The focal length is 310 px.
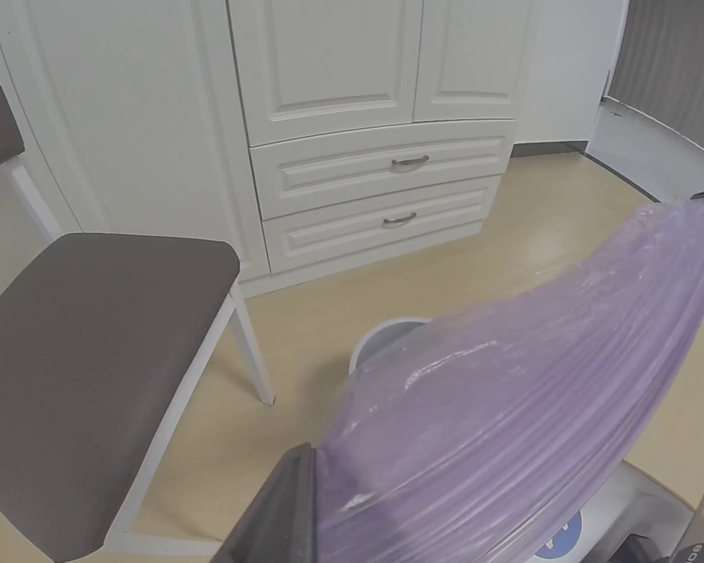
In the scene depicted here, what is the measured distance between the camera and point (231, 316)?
446 millimetres

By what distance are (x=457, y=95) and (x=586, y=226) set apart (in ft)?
3.352

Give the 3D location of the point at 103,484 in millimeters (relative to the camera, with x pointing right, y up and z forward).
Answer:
(-185, -156, 166)

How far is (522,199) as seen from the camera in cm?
141.2

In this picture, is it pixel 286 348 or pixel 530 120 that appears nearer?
pixel 286 348

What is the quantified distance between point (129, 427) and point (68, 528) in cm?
9.7

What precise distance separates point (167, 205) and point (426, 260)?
0.793 meters

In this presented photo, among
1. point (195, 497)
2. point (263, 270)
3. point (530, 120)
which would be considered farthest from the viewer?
point (530, 120)

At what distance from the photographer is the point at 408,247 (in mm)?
1042

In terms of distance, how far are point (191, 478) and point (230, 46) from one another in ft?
2.777

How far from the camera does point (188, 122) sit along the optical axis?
0.505 metres

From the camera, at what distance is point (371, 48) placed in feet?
1.842

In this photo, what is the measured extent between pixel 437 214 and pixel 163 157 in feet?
2.592

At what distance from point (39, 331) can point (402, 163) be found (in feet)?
2.645

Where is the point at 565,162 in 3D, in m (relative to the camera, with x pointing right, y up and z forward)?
(1.445, 0.795, 1.843)

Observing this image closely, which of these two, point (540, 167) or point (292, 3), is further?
point (540, 167)

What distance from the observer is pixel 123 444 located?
0.194 metres

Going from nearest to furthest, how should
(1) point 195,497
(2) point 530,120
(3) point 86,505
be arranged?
1. (3) point 86,505
2. (1) point 195,497
3. (2) point 530,120

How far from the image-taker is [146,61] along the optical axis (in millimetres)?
399

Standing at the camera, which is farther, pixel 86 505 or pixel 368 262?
pixel 368 262

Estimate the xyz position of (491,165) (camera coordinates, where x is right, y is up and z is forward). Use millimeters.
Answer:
(442, 363, 925)

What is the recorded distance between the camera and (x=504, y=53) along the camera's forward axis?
2.236 ft

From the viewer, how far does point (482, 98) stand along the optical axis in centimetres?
75.4
